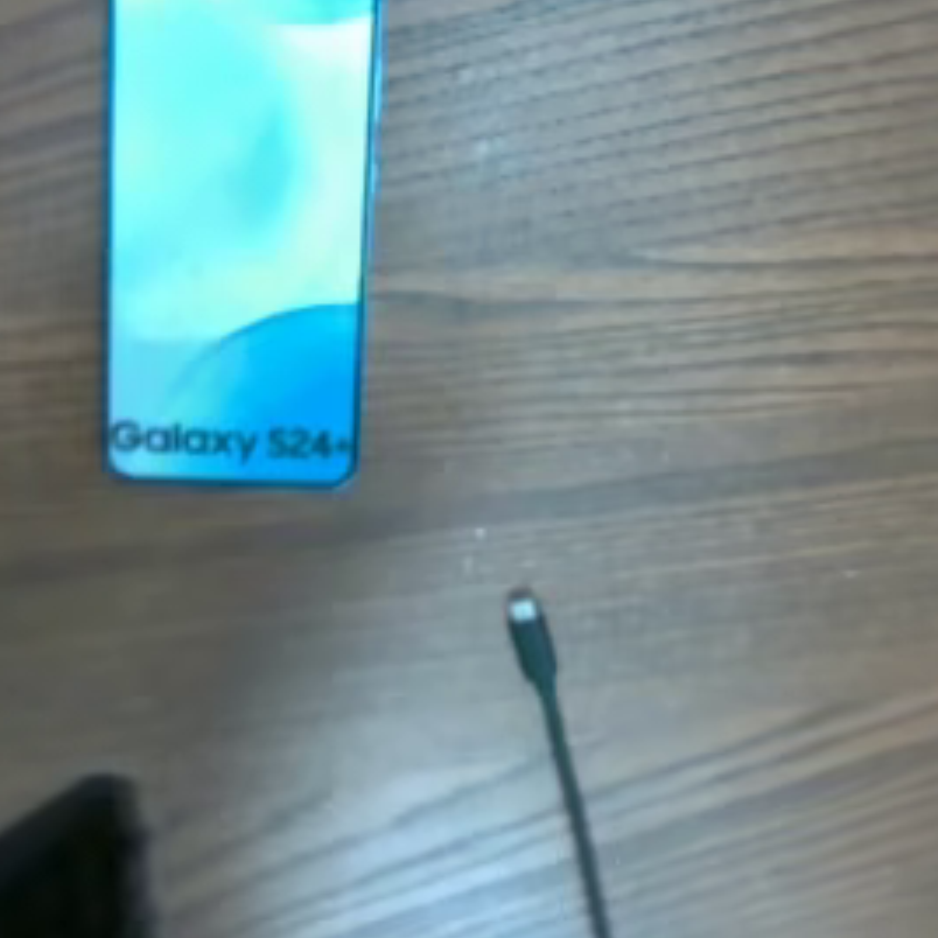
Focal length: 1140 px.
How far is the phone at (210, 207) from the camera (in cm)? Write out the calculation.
True span ~ 7.3 cm
Edge pixels: (106, 206), (368, 210)
Apparent span = sqrt((368 - 106)**2 + (210 - 206)**2) = 262 px
Depth = focal length * true span / apparent span = 1140 * 7.3 / 262 = 31.8 cm
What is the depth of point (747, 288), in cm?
36.6
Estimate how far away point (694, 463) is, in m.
0.375
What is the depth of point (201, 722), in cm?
36.3
